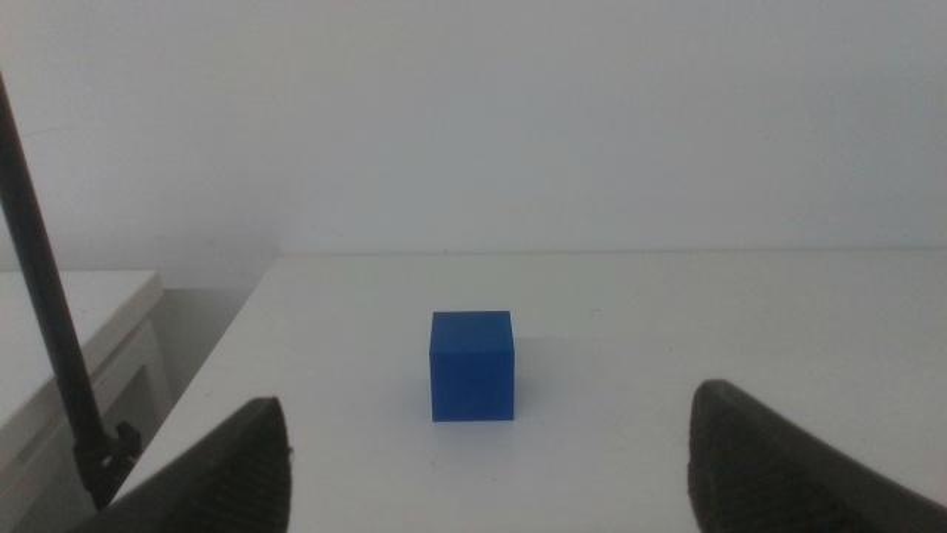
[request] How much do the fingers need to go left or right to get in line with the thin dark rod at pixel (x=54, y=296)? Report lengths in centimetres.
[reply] Left: 27.0 centimetres
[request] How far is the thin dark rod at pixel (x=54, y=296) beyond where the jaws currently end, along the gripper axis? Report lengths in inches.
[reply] Approximately 11.5 inches
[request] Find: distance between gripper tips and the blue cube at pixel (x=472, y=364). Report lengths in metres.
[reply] Approximately 0.284 metres
